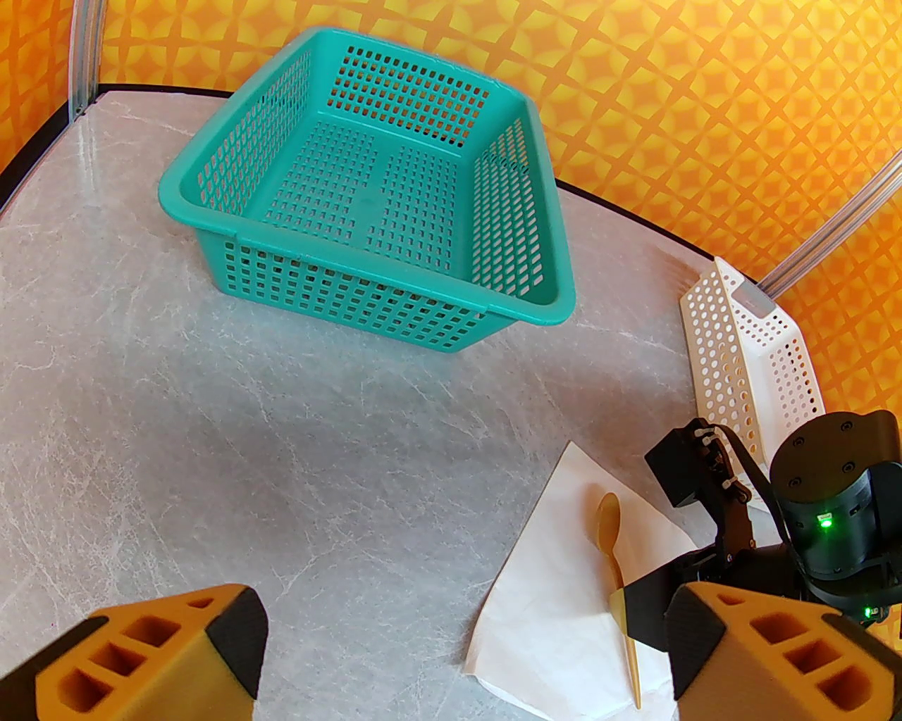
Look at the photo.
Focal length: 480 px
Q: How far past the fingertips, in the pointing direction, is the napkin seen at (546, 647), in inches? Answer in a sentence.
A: Along the gripper's pointing direction, the napkin seen at (546, 647) lies ahead of the fingertips by 4 inches.
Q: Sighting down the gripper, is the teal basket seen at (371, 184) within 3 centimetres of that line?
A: no
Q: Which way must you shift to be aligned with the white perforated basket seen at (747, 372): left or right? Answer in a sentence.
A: Compared with the jaws, the white perforated basket seen at (747, 372) is off to the right.
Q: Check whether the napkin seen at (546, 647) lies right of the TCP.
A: yes
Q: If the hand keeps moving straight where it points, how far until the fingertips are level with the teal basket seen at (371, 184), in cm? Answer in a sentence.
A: The forward distance from the fingertips along the gripper's pointing direction to the teal basket seen at (371, 184) is 40 centimetres.
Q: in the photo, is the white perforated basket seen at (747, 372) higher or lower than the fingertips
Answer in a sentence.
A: The white perforated basket seen at (747, 372) is higher in the photo.
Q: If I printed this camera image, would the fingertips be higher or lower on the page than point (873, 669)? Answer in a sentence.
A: The fingertips are higher in the camera image.
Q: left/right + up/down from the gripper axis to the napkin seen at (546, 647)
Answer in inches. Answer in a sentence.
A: To center the napkin seen at (546, 647) on the tool axis, the gripper moves 3 inches right and 8 inches down.
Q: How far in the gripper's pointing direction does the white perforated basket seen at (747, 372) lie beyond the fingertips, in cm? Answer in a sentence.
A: The remaining forward travel before the fingers are even with the white perforated basket seen at (747, 372) is 28 centimetres.
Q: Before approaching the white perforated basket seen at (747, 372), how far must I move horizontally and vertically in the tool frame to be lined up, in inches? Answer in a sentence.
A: Aligning the claw with the white perforated basket seen at (747, 372) in gripper coordinates takes 12 inches right and 4 inches down.
